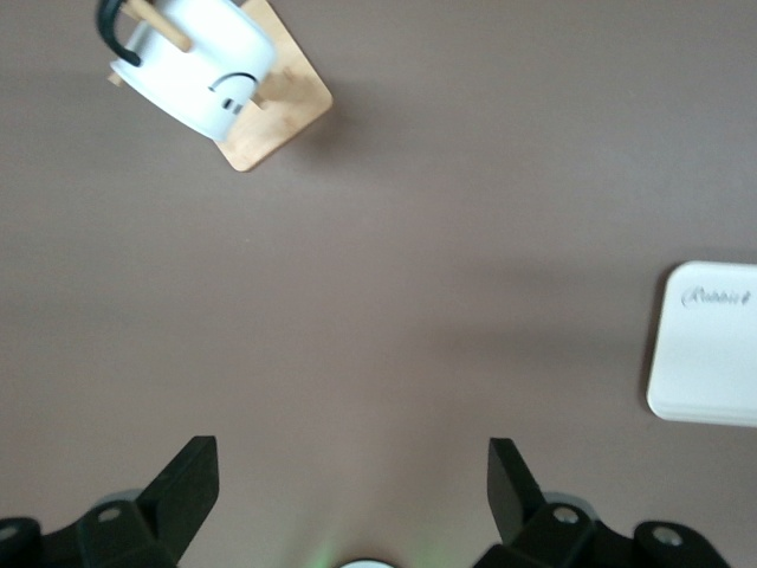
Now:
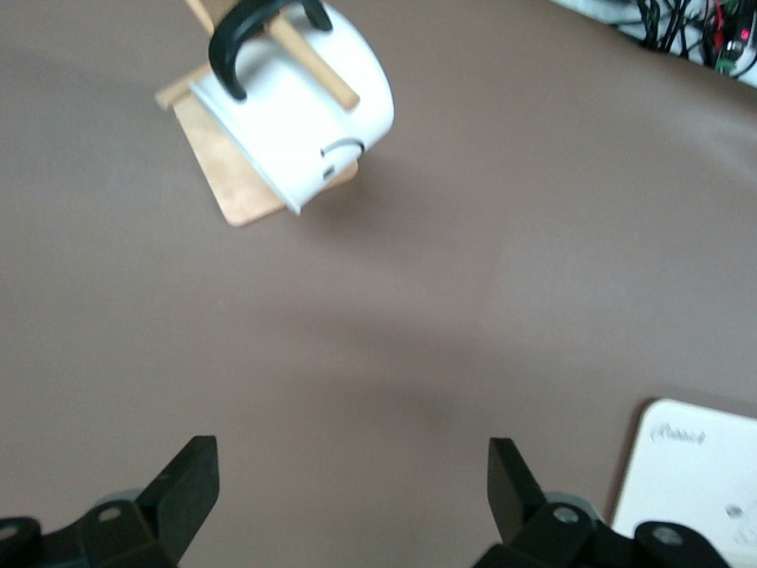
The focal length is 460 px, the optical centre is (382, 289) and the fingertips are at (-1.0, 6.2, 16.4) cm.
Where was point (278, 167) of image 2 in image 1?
[182, 109]
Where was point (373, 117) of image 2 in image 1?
[244, 50]
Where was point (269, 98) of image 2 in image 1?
[159, 58]
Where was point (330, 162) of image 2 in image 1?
[225, 95]
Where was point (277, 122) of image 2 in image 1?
[168, 75]
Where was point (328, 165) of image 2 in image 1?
[224, 98]
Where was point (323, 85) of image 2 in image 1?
[166, 37]
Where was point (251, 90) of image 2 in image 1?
[145, 55]
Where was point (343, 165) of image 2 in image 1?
[241, 94]
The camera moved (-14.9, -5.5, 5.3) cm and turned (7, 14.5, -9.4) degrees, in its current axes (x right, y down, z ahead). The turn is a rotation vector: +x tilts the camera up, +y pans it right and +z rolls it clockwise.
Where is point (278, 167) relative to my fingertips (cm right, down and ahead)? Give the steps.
Same point in image 1: (182, 109)
Lens distortion: small
With the camera's turn undone = (182, 109) rotated by (-7, -14.5, 9.4) degrees = (71, 107)
Parallax in x = 71 − 278 = -207 px
Pixels from centre = 71 − 382 = -311 px
Depth = (focal length × move right − pixels from centre × move ahead) ÷ parallax = (460 × (-14.9) − (-311) × 5.3) ÷ (-207) = (-6854 − (-1648.3)) ÷ (-207) = -5205.7 ÷ (-207) = 25.1 cm
Right of the camera = (x − centre x) × depth ÷ focal length = (278 − 382) × 25.1 ÷ 460 = -5.7 cm
Down from the camera = (y − centre y) × depth ÷ focal length = (167 − 289) × 25.1 ÷ 460 = -6.7 cm
From the fingertips = (right, down, depth) − fingertips = (-5.7, -6.7, 25.1) − (-1.0, 6.2, 16.4) = (-4.7, -12.9, 8.7) cm
Between the fingers? no
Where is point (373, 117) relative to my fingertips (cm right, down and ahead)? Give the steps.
Same point in image 1: (244, 50)
Lens distortion: small
With the camera's turn undone = (244, 50) rotated by (-7, -14.5, 9.4) degrees = (158, 68)
Parallax in x = 158 − 373 = -215 px
Pixels from centre = 158 − 382 = -224 px
Depth = (focal length × move right − pixels from centre × move ahead) ÷ parallax = (460 × (-14.9) − (-224) × 5.3) ÷ (-215) = (-6854 − (-1187.2)) ÷ (-215) = -5666.8 ÷ (-215) = 26.4 cm
Right of the camera = (x − centre x) × depth ÷ focal length = (373 − 382) × 26.4 ÷ 460 = -0.5 cm
Down from the camera = (y − centre y) × depth ÷ focal length = (117 − 289) × 26.4 ÷ 460 = -9.9 cm
From the fingertips = (right, down, depth) − fingertips = (-0.5, -9.9, 26.4) − (-1.0, 6.2, 16.4) = (0.5, -16.1, 10.0) cm
Between the fingers? no
